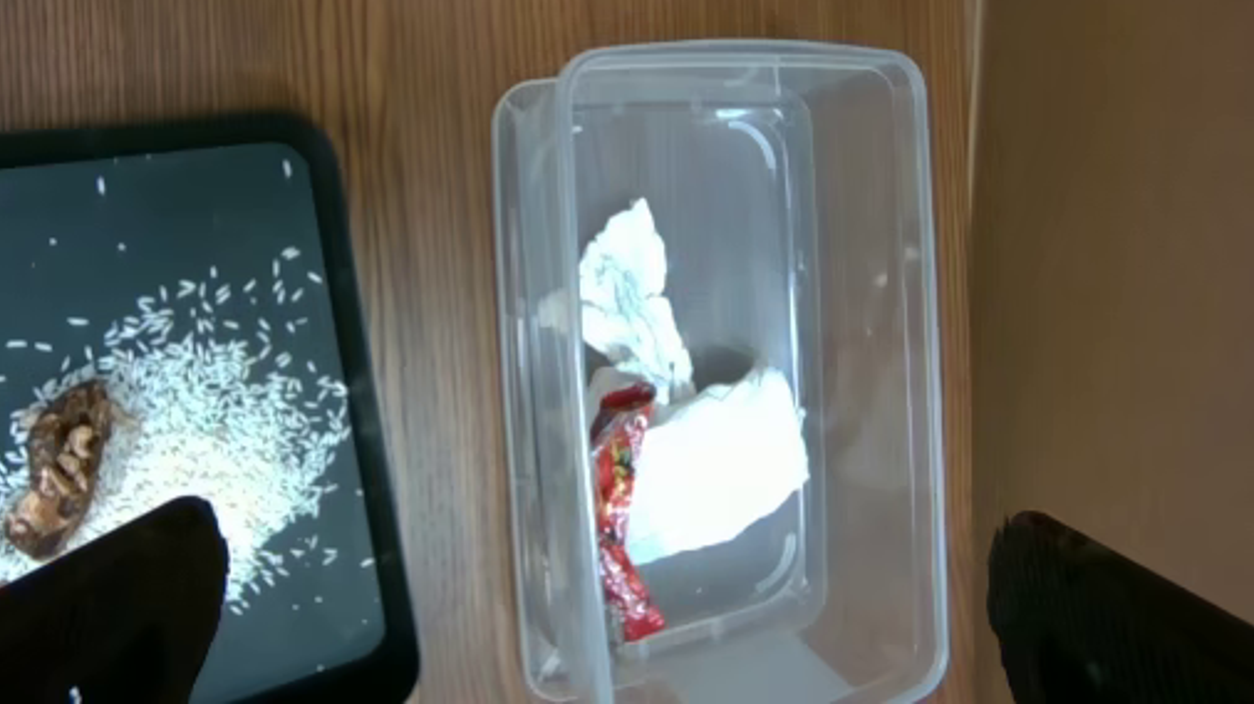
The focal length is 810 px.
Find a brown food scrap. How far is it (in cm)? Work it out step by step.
Pixel: (73, 427)
Opposite edges: (35, 556), (83, 385)
Span in the image = √((83 - 35)² + (556 - 385)²) = 178 px
Physical span ≈ 7.1 cm
Distance from the camera = focal length × physical span / span in the image = 810 × 7.1 / 178 = 32.3 cm
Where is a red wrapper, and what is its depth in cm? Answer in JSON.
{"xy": [628, 405], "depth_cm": 37.9}
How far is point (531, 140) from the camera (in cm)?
38.6
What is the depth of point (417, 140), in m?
0.391
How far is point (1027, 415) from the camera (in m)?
0.533
